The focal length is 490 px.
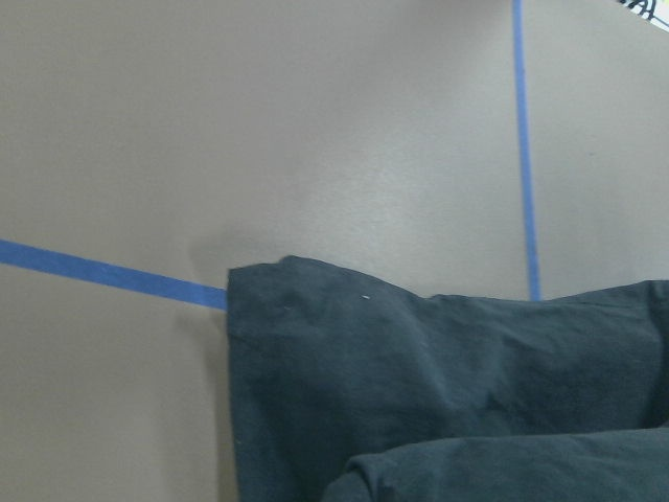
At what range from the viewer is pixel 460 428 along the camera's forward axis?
0.809 ft

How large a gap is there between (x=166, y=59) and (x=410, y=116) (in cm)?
15.4

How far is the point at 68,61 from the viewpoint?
24.2 cm

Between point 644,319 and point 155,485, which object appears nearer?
point 155,485

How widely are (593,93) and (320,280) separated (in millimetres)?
329

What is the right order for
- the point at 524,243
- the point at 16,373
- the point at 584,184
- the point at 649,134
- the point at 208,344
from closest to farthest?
the point at 16,373 < the point at 208,344 < the point at 524,243 < the point at 584,184 < the point at 649,134

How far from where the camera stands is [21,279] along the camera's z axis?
0.204 meters

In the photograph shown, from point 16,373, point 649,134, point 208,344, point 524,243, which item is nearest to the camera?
point 16,373

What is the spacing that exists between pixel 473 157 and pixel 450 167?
2.4 cm

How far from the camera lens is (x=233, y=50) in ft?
0.930

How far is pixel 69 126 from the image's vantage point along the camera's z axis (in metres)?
0.232

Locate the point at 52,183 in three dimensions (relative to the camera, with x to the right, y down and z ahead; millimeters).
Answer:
(-129, -32, 221)

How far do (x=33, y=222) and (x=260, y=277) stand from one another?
0.334 ft

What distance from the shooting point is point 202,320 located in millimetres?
228

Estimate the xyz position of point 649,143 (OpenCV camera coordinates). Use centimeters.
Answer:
(27.7, -9.7, 42.7)

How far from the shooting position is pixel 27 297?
20.3cm

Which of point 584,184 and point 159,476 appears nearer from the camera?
point 159,476

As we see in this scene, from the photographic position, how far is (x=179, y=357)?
0.720 feet

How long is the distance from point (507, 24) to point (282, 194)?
0.266 meters

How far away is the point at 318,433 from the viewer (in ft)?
0.719

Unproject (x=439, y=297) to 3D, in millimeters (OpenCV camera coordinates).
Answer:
(60, 25, 280)

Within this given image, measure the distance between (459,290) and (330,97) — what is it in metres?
0.142

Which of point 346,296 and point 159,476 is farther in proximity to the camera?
point 346,296
